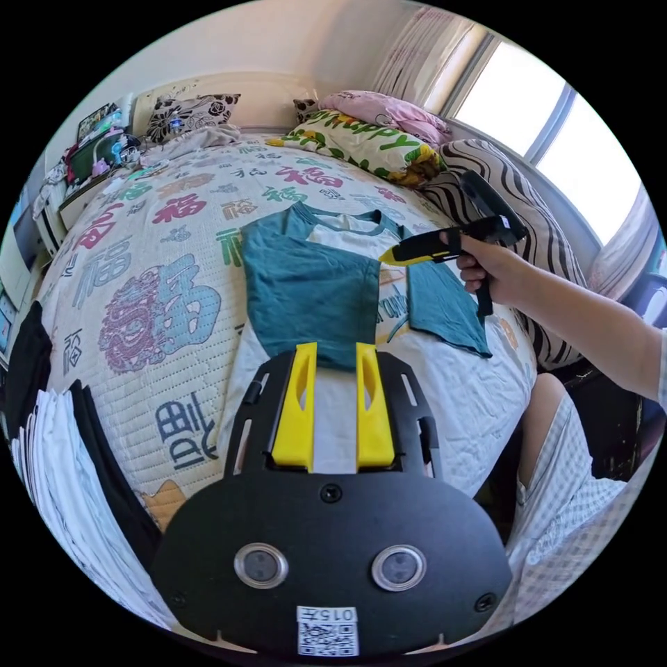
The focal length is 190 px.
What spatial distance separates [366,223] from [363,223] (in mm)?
11

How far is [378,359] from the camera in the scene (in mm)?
104

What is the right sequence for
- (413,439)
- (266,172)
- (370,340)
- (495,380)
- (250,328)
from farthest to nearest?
(266,172) → (495,380) → (370,340) → (250,328) → (413,439)

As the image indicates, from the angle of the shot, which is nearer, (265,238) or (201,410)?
(201,410)

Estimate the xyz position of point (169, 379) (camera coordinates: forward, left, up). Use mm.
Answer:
(159, 177, -40)

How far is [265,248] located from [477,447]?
17.42 inches

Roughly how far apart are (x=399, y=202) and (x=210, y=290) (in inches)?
26.73

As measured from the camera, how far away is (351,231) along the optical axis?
0.347 m

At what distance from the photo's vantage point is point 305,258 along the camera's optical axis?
0.277 meters

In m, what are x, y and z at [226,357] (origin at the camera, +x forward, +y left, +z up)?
(0.190, 0.118, -0.018)

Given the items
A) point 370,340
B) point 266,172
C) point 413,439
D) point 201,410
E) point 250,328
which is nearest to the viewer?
point 413,439

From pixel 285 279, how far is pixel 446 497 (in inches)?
10.49

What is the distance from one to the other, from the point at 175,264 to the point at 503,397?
0.603 metres

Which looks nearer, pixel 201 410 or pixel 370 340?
pixel 201 410

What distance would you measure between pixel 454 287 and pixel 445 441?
0.313 metres

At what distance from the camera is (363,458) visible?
60mm

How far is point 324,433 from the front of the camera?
0.184 meters

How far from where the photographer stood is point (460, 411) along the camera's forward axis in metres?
0.240

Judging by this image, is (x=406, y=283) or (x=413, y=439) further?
(x=406, y=283)

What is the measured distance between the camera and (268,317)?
8.64 inches

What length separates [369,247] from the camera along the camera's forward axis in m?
0.339

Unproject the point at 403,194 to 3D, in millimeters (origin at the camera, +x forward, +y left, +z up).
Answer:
(667, -283, 625)

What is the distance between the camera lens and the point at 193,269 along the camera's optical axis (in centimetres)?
22.5
